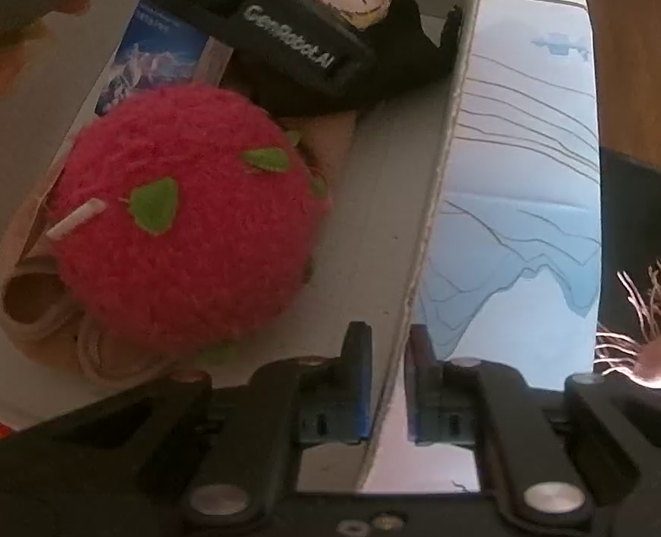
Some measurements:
Measured from the camera, pixel column 384, row 90 is 244 millimetres away.
The camera sees pixel column 646, row 185 at a depth of 592 millimetres.
Out of pixel column 391, row 166 and pixel column 630, row 475, the one further from the camera is pixel column 391, row 166.
From where the picture was taken, pixel column 654, row 4 is about 1243 millimetres away.
